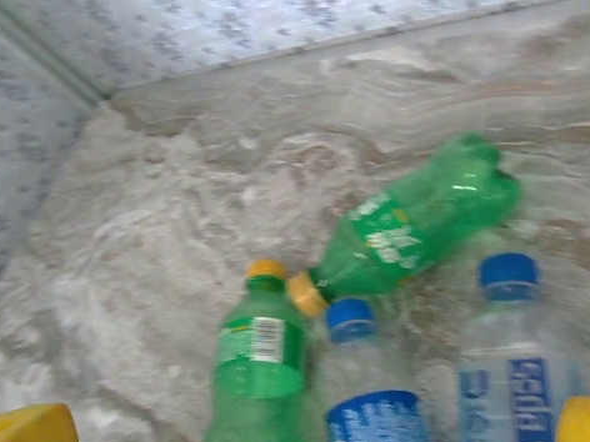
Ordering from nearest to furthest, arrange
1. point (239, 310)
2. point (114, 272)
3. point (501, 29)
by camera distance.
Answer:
point (239, 310), point (501, 29), point (114, 272)

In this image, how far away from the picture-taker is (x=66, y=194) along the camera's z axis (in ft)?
2.132

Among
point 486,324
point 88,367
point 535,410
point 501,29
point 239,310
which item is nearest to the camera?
point 535,410

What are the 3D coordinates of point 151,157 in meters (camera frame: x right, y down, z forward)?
(-0.169, -0.074, 0.587)

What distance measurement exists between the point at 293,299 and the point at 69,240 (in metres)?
0.376

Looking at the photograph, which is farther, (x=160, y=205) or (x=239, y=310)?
(x=160, y=205)

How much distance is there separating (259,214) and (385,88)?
0.530 feet

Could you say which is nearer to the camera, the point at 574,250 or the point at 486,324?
the point at 486,324

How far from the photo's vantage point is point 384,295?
0.338 m

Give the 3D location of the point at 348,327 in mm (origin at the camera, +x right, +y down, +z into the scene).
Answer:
(33, 66, 297)

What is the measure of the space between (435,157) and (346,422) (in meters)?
0.169

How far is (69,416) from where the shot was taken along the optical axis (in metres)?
0.094

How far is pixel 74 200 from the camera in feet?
2.069

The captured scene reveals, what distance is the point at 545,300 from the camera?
0.925 feet

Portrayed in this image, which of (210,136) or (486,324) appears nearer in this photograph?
(486,324)

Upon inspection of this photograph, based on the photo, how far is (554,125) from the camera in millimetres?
337

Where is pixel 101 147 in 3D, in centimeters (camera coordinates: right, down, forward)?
(-25.8, -9.7, 66.5)

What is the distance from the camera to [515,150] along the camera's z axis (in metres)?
0.343

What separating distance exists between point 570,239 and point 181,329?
308mm

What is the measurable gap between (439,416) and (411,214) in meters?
0.121

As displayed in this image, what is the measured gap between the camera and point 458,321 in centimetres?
30.3

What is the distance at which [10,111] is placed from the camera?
0.688 m

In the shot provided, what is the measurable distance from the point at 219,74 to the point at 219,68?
0.062ft
